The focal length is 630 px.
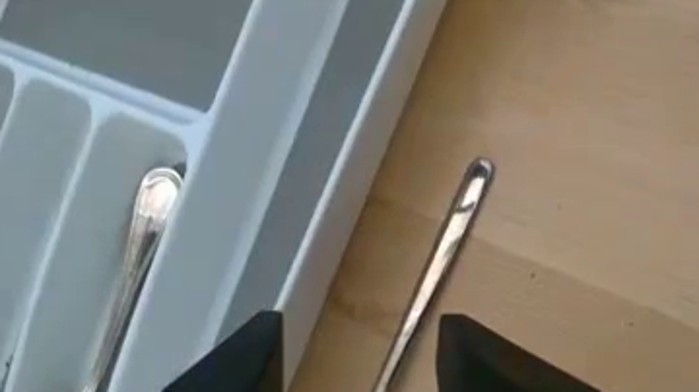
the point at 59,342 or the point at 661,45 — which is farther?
the point at 59,342

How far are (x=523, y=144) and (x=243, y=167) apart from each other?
10.9 cm

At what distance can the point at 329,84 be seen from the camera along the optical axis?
0.869ft

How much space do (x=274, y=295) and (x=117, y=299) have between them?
0.083m

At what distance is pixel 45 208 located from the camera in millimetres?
320

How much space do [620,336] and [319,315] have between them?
0.108 m

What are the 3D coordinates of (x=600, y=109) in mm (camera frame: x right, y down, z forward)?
(83, -28, 218)

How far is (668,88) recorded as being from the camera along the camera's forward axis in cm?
21.1

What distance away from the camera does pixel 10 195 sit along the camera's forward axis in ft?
1.009

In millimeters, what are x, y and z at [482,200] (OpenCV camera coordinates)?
(47, 2, 229)

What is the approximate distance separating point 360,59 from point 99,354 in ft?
0.581

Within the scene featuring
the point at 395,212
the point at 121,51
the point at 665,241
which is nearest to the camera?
the point at 665,241

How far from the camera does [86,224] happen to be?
278 millimetres

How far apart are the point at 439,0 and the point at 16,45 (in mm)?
270

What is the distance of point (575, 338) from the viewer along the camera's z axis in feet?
0.680

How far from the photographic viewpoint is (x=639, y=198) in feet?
0.681

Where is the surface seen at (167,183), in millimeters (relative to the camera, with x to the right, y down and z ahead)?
(-83, -6, 286)

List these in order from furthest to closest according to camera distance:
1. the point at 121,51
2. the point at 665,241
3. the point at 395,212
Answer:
1. the point at 121,51
2. the point at 395,212
3. the point at 665,241

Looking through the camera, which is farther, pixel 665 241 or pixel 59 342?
pixel 59 342

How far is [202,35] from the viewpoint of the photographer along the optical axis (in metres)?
0.303

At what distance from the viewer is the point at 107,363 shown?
279 millimetres

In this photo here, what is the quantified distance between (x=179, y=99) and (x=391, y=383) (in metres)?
0.167
